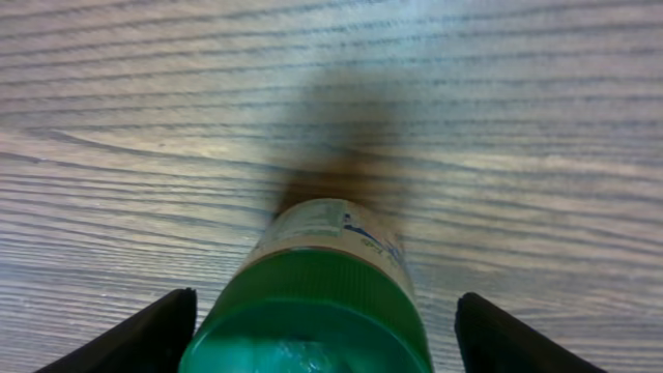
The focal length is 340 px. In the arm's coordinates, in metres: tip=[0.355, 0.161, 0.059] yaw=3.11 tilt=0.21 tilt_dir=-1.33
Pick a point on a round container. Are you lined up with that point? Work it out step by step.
Round container: pixel (314, 314)
Where the gripper would land: (327, 308)
Offset right in the image ≈ -0.002 m
Offset up in the image ≈ 0.010 m
Image right, in the arm's axes = (cos(yaw), sin(yaw)) = (cos(3.11), sin(3.11)) = (-1.000, 0.032)
Image up, in the arm's axes = (-sin(yaw), cos(yaw)) = (-0.032, -1.000)
Move = offset right · image right + offset up · image up = -0.002 · (-1.000, 0.032) + 0.010 · (-0.032, -1.000) = (0.002, -0.010) m
Target = tip + move = (0.355, 0.161) + (0.002, -0.010) = (0.357, 0.151) m
Length of the move = √(0.002² + (-0.010)²) = 0.010 m
Lined up (within 0.02 m)? 0.010 < 0.02, so yes
